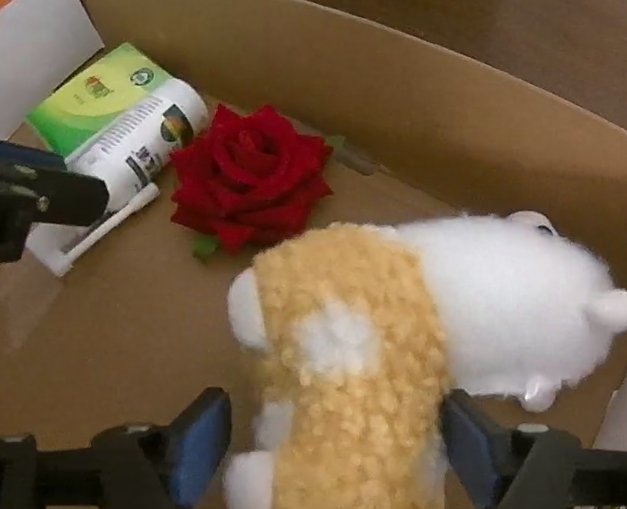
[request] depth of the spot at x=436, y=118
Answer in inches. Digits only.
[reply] 7.7
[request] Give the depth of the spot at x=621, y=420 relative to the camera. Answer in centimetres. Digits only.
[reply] 15.7
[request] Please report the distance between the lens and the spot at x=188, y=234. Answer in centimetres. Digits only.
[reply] 22.9
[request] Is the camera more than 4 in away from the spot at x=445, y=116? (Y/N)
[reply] Y
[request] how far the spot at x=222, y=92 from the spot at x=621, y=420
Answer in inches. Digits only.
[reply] 8.5
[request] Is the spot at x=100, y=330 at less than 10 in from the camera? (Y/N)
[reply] Y
